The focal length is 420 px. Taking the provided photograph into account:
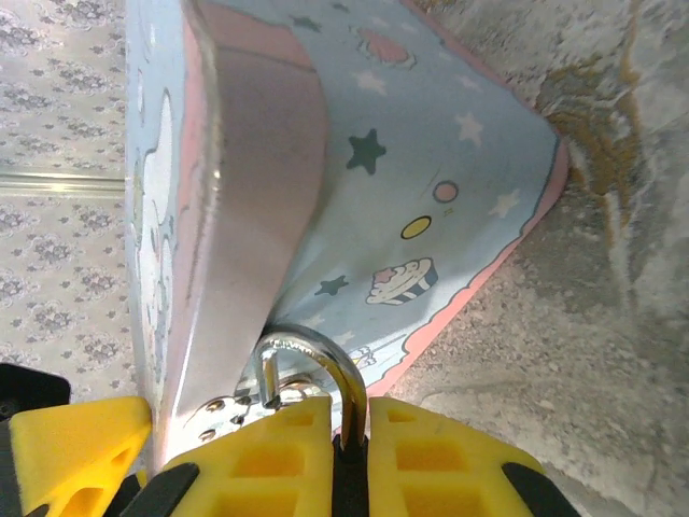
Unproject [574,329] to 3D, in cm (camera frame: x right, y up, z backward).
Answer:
(4.9, -1.5, -8.9)

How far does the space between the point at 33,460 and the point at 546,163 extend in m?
0.158

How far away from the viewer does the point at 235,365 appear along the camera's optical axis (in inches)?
3.33

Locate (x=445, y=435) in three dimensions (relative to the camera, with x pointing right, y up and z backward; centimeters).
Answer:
(1.7, -3.0, -7.1)

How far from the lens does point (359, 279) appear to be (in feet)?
0.267

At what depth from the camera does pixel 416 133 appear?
0.065 metres

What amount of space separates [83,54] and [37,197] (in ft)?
1.089

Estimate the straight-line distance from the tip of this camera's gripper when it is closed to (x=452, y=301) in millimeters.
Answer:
39

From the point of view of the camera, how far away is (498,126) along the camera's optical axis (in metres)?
0.073

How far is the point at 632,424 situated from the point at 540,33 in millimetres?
83

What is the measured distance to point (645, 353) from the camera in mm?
77

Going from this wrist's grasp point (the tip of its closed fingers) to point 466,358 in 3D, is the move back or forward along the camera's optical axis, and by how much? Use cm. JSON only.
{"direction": "forward", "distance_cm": 2.2}

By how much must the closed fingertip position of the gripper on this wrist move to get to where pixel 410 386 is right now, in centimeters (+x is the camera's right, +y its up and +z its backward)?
(2.0, -0.6, -4.5)

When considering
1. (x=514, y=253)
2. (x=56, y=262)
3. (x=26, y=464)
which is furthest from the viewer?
(x=56, y=262)

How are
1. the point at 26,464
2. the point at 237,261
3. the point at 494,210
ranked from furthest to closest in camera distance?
the point at 26,464
the point at 494,210
the point at 237,261

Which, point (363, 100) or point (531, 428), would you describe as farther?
point (531, 428)

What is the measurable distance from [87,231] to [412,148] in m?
0.817

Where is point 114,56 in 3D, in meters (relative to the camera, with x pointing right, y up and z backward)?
(-0.283, 0.248, -0.509)

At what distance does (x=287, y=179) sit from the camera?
5.5 centimetres

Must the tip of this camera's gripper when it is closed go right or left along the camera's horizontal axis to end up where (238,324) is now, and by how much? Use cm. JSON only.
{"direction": "left", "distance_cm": 2.0}

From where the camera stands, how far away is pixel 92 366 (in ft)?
2.216

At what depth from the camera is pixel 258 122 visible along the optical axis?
51 mm

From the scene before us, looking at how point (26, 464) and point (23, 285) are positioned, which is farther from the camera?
point (23, 285)

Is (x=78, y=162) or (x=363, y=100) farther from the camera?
(x=78, y=162)

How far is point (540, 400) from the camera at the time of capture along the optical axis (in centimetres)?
9.6

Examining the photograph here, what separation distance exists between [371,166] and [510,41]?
63mm

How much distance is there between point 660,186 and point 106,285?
31.69 inches
